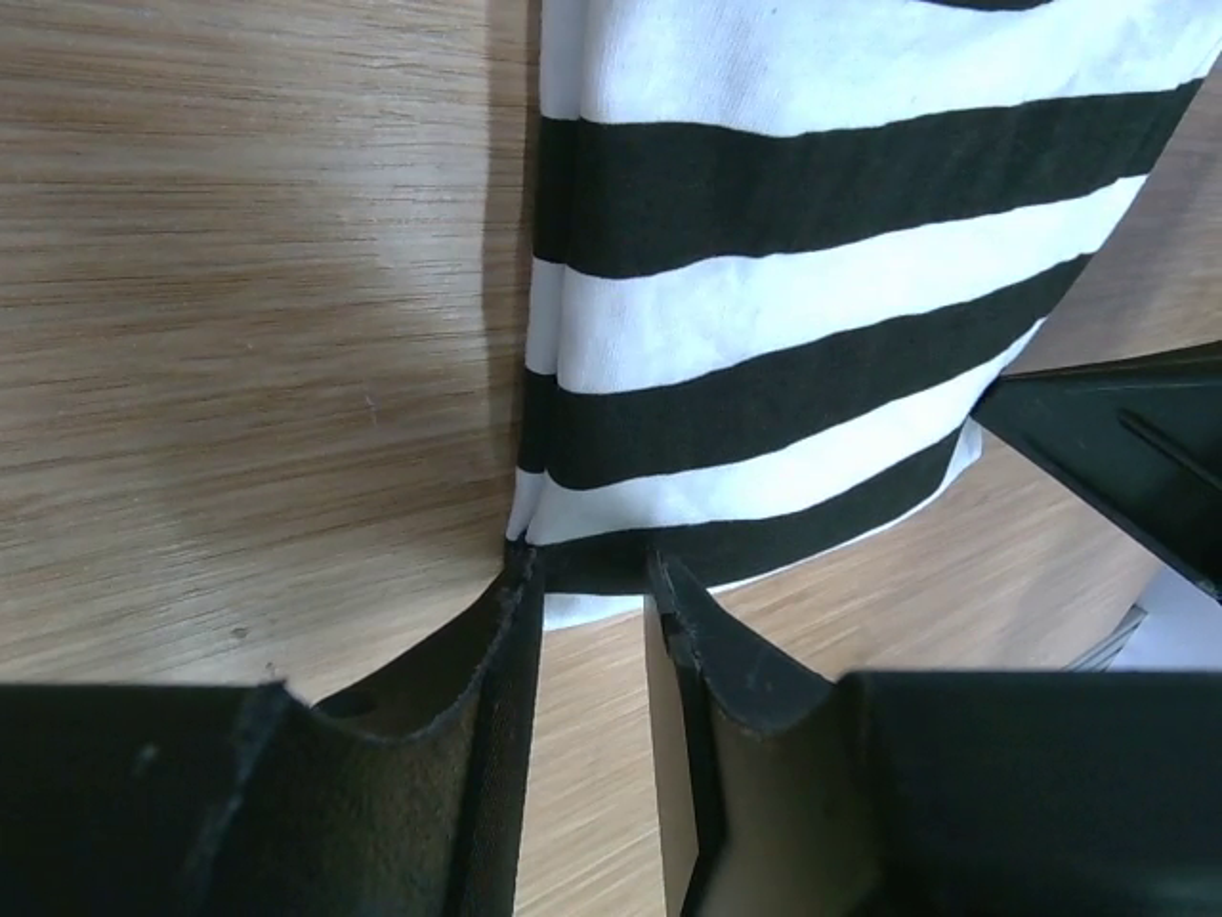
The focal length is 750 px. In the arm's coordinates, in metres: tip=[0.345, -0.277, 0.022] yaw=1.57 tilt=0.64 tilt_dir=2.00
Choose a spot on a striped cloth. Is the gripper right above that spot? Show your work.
Striped cloth: pixel (816, 211)
Spot straight below the gripper: (593, 552)
Error right in the picture ≈ 0.043 m
Error up in the picture ≈ 0.062 m
Picture right, in the arm's axes = (cos(yaw), sin(yaw)) = (cos(1.57), sin(1.57)) = (0.001, 1.000)
Picture up, in the arm's axes = (-sin(yaw), cos(yaw)) = (-1.000, 0.001)
Move = error right × picture right + error up × picture up = 0.043 × (0.001, 1.000) + 0.062 × (-1.000, 0.001) = (-0.062, 0.043) m
Target = tip + move = (0.345, -0.277) + (-0.062, 0.043) = (0.283, -0.234) m
Length of the move = √((-0.062)² + 0.043²) = 0.075 m
Lined up (within 0.02 m)? 0.075 ≥ 0.02, so no
